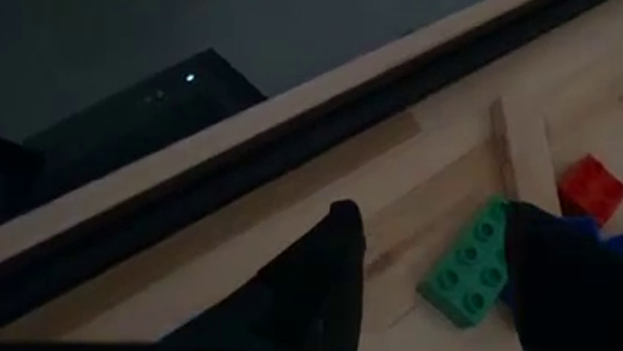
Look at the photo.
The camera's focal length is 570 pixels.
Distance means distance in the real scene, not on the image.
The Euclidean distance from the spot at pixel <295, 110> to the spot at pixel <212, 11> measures 42.9 inches.
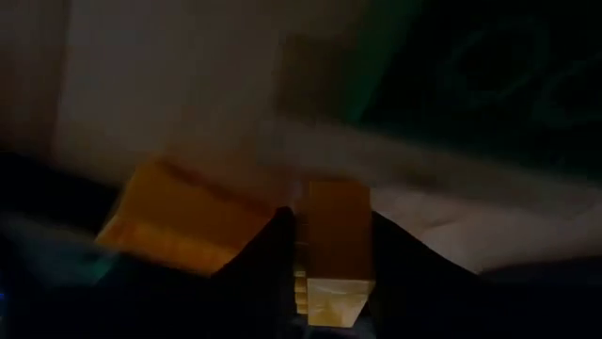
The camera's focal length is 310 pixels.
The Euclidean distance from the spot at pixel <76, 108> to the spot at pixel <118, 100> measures 0.6 inches.
